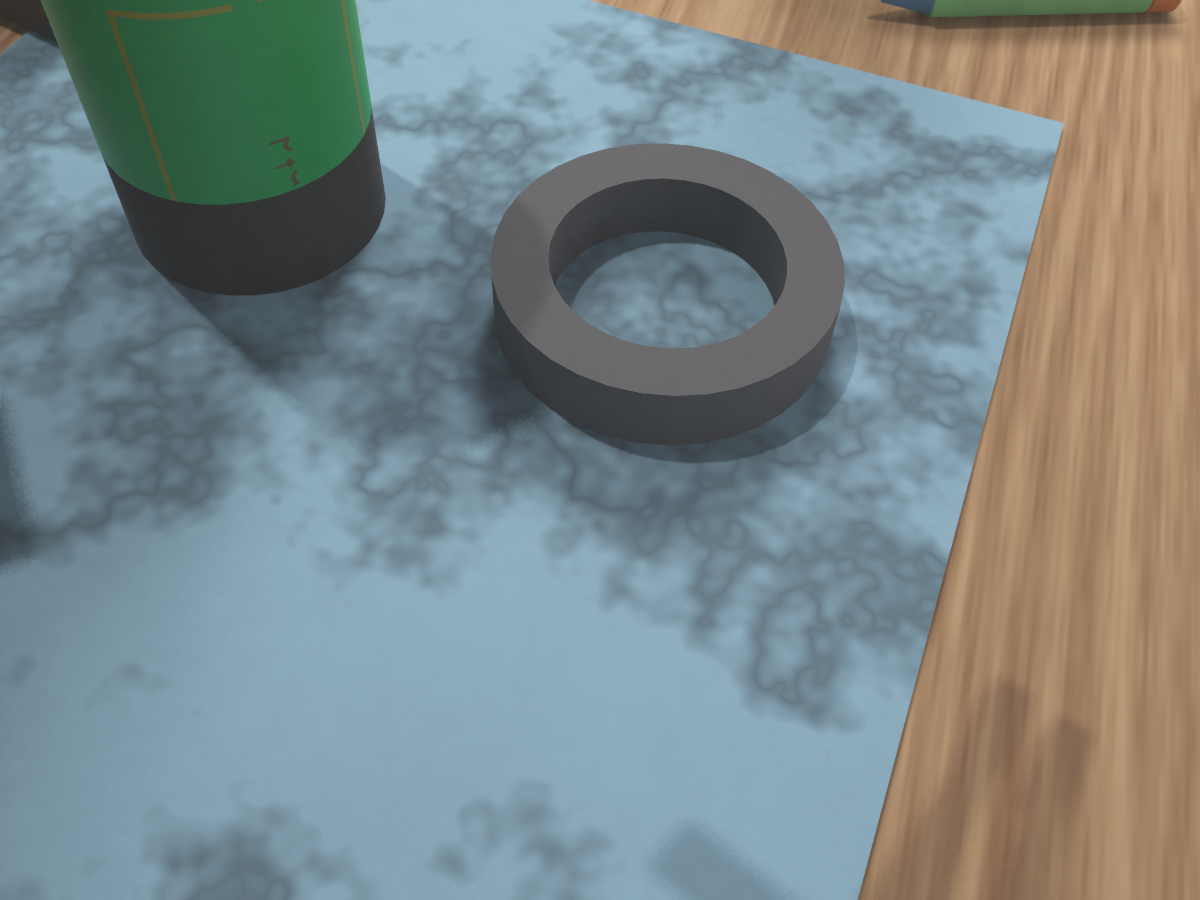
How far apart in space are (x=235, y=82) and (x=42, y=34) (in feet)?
0.650

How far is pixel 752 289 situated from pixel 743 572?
112 millimetres

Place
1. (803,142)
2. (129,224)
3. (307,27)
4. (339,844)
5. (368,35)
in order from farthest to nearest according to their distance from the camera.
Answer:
(368,35)
(803,142)
(129,224)
(307,27)
(339,844)

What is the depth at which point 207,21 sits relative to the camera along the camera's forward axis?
0.313 m

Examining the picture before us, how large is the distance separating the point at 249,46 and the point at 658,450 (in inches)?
6.42

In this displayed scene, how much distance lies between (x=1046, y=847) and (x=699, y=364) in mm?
159

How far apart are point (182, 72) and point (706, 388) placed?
0.557 ft

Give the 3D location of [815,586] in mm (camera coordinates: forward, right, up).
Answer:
(334, 61, -39)

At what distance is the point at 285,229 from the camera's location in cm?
37.6

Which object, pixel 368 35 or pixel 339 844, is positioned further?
pixel 368 35

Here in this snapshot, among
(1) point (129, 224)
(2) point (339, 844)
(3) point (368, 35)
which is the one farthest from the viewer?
(3) point (368, 35)

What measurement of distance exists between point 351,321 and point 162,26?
0.357ft

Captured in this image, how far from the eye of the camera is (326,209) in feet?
1.251

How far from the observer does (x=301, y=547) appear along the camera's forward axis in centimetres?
33.7

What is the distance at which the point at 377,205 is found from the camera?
0.410 m

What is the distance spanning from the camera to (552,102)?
1.507 feet

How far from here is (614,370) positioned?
348 millimetres

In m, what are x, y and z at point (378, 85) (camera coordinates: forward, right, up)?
(0.463, -0.087, 0.143)

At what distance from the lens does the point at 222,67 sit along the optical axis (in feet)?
1.067

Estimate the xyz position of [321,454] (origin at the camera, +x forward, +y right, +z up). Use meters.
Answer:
(0.356, -0.084, -0.001)

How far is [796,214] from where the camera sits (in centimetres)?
39.0

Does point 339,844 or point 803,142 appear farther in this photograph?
point 803,142
